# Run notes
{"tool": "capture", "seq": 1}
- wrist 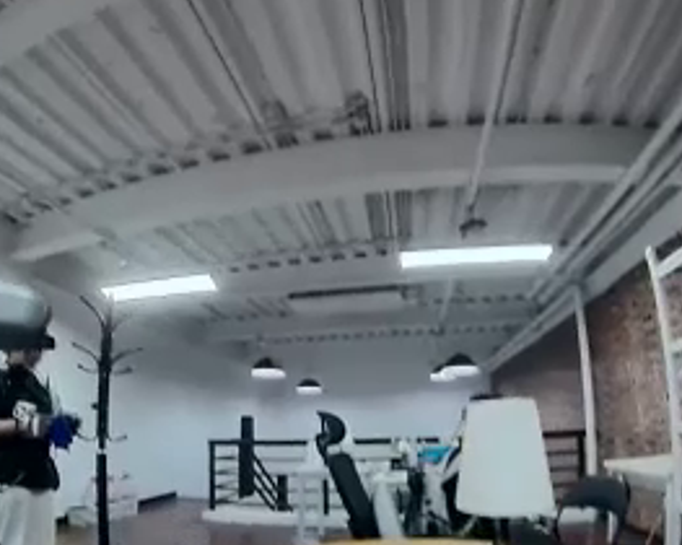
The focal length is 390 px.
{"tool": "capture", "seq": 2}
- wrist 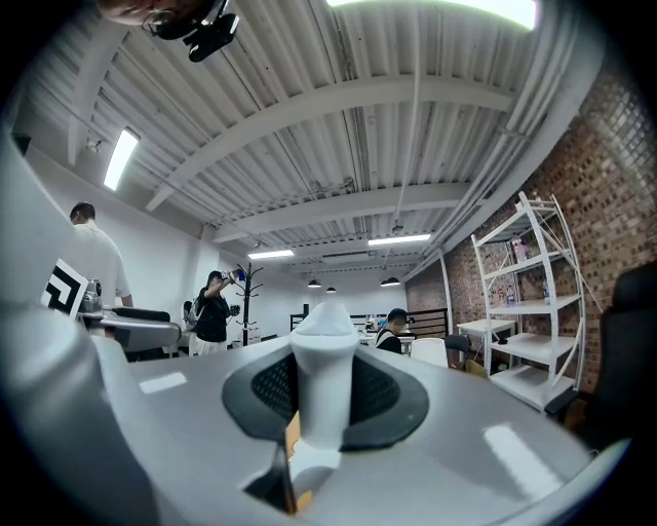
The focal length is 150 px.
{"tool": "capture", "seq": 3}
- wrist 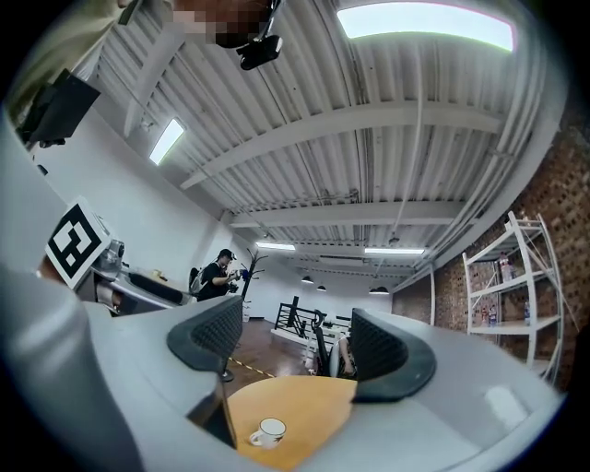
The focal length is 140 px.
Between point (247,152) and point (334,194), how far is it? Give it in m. About 1.51 metres.
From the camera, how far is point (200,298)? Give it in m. Approximately 1.57 metres.
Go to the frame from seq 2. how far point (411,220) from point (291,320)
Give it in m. roughly 4.10 metres
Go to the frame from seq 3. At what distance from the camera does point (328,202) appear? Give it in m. The camera is 2.52 metres from point (328,202).
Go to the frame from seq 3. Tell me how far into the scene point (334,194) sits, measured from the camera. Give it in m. Point (334,194) sits about 2.30 metres away.
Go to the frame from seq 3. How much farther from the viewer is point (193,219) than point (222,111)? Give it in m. Around 1.59 metres, I think.
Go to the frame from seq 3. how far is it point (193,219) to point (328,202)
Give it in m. About 3.13 metres apart.
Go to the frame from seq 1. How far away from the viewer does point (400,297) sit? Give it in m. About 4.55 metres.
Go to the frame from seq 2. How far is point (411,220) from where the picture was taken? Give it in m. It's roughly 3.09 metres from the lens.
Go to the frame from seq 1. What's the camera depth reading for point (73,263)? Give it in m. Roughly 3.89 metres.
